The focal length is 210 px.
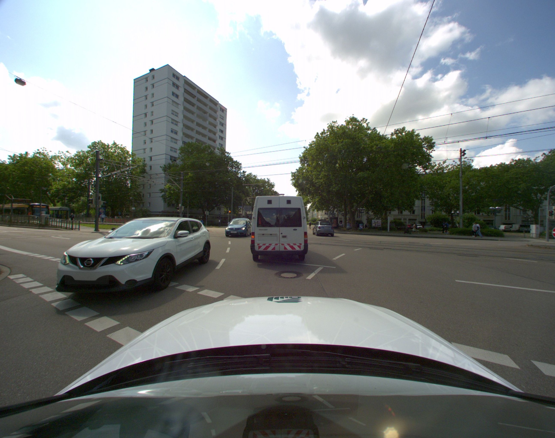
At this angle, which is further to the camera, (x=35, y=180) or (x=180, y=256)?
(x=35, y=180)

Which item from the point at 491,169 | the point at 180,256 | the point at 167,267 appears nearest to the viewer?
the point at 167,267

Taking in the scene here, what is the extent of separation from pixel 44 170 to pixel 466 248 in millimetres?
85618

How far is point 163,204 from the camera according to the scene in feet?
196

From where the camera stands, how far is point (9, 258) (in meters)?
7.90

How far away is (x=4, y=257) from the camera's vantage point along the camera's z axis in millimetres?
8259

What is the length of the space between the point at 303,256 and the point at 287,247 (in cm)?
87

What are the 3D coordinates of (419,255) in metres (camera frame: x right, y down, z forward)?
(5.99, 1.61, 9.00)

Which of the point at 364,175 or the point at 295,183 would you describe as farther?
the point at 295,183

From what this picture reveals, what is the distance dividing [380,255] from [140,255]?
334 inches

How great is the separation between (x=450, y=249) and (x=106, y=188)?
68.0 m

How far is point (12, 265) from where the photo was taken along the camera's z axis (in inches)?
268

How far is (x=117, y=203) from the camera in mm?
55147

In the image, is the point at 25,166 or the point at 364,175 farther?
the point at 25,166

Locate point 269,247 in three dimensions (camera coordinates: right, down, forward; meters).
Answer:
(-0.41, 0.97, 6.83)

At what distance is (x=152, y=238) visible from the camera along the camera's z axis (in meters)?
4.85

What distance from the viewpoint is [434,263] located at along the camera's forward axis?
24.1 ft

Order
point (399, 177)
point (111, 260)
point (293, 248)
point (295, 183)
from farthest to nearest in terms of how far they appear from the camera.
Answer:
point (295, 183) > point (399, 177) > point (293, 248) > point (111, 260)

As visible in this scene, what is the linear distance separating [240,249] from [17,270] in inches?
276

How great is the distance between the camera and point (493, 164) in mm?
47775

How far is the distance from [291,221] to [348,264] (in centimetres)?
341

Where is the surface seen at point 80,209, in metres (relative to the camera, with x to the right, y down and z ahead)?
(-71.81, -2.93, 74.07)

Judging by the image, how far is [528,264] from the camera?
7.27 metres
